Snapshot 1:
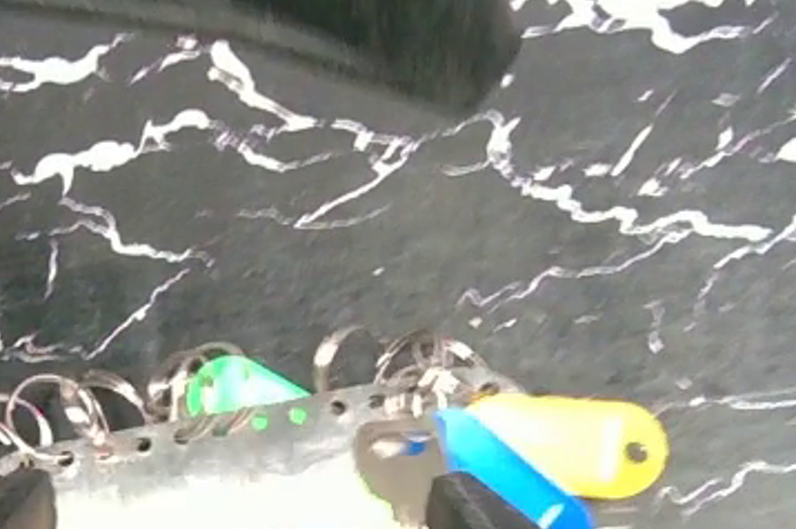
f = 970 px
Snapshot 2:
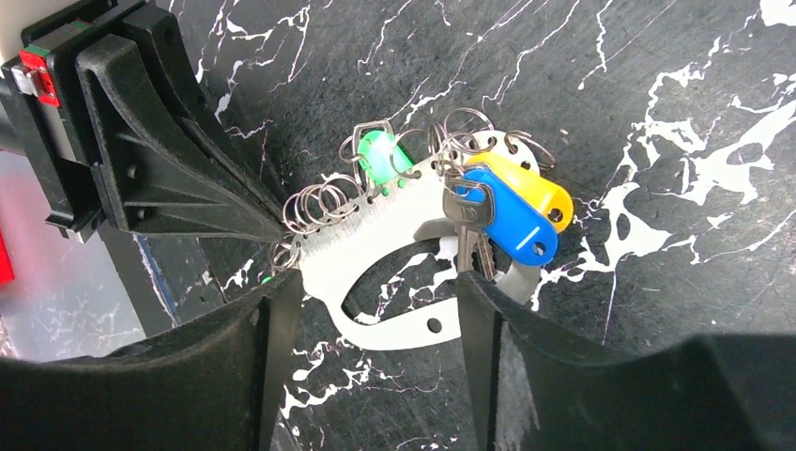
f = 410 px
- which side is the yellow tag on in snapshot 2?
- Right.
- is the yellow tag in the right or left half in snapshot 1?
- Right.
